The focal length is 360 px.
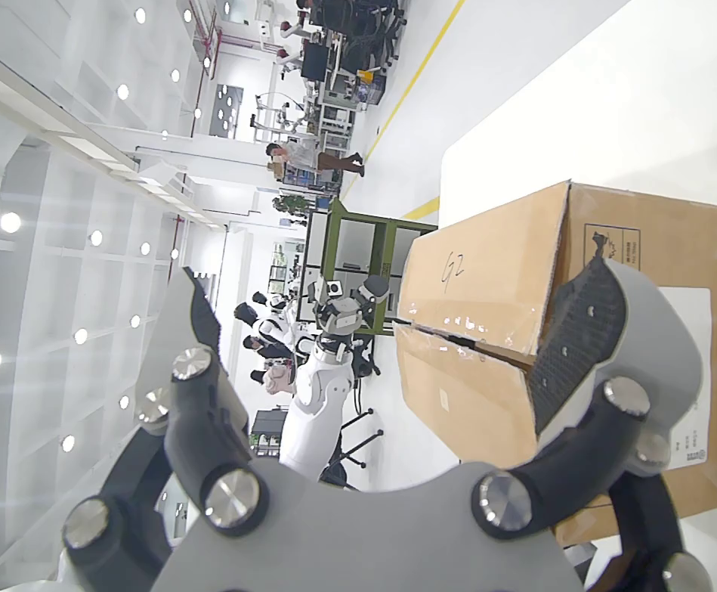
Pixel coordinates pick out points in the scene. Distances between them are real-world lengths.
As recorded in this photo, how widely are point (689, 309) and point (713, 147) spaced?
14.8 cm

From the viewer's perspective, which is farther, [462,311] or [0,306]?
[0,306]

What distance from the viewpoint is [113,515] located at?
70 millimetres

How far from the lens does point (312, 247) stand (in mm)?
2246

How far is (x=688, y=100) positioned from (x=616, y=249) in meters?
0.201

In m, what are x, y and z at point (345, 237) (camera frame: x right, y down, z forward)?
(-0.091, -0.342, 2.102)

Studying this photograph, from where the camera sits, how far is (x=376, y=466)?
3225 mm

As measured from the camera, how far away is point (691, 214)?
24.0 centimetres

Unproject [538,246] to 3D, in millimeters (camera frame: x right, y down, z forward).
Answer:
(124, -34, 241)

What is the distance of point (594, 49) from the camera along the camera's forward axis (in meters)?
0.393

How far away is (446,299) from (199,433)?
1.063ft

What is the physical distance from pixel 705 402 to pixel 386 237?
5.775 feet

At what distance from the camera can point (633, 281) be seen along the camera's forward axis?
0.081 meters

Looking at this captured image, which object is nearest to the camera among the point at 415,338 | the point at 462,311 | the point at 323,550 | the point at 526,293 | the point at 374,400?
the point at 323,550

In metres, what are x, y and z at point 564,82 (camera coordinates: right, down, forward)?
(0.290, -0.301, 0.448)

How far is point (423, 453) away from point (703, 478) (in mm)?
2255

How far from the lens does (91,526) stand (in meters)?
0.067

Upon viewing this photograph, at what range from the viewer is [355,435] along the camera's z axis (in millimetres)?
3699

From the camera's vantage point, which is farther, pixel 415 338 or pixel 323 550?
pixel 415 338

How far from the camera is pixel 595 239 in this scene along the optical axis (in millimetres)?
230

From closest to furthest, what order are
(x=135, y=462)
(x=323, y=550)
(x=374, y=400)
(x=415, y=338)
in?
(x=323, y=550)
(x=135, y=462)
(x=415, y=338)
(x=374, y=400)

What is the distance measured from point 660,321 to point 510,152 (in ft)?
1.968

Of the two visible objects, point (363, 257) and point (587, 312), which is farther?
point (363, 257)
